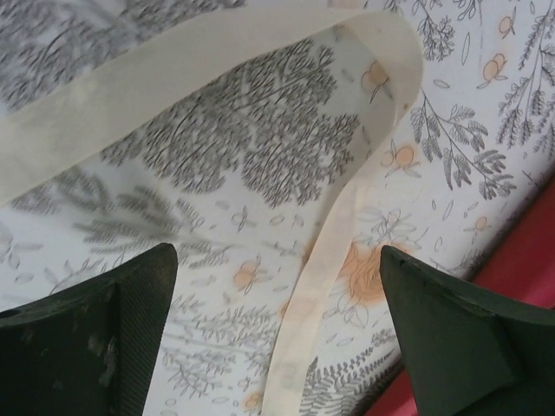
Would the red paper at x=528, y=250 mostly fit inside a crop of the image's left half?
no
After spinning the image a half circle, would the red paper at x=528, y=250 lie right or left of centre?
left
